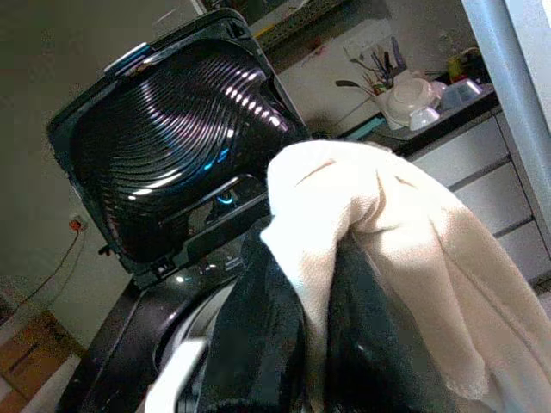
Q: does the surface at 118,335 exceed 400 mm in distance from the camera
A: yes
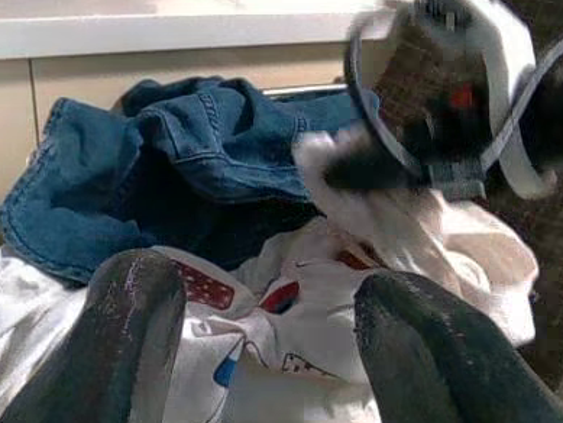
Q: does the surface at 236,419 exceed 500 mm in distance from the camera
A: no
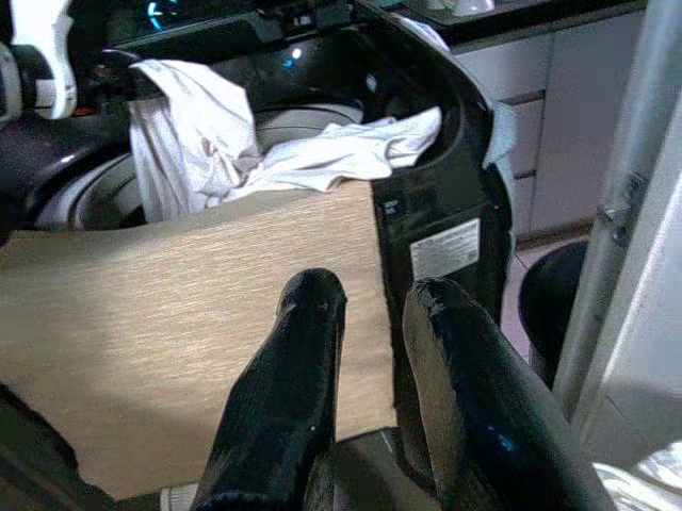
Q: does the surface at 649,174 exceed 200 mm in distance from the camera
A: yes
